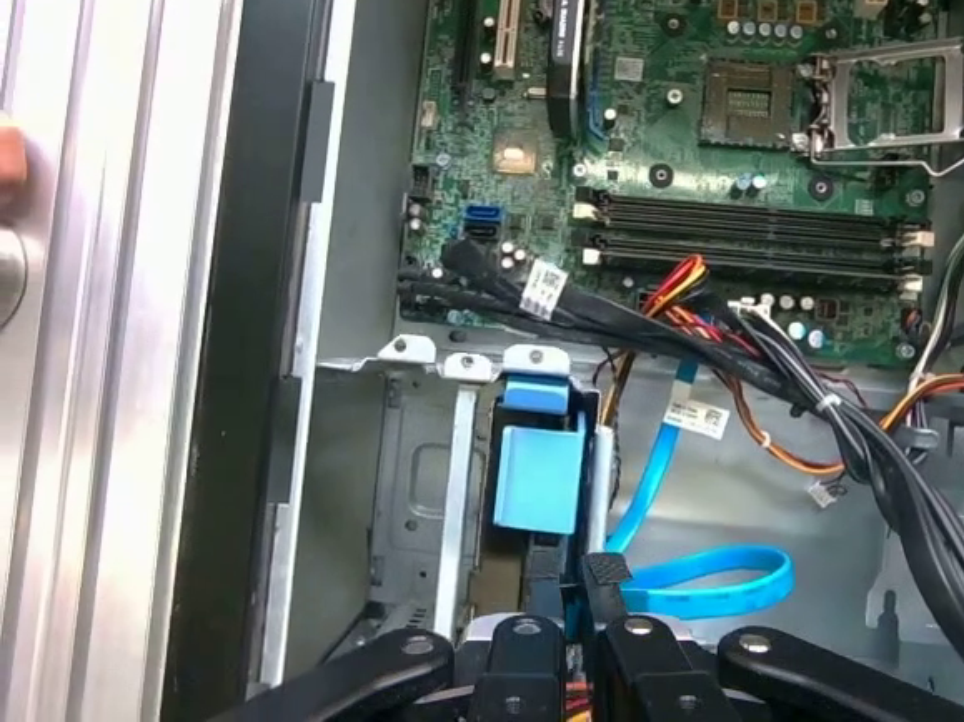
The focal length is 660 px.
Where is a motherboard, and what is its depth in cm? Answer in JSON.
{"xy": [626, 105], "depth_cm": 31.7}
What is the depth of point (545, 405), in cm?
17.0
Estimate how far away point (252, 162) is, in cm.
16.2
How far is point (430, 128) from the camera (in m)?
0.32
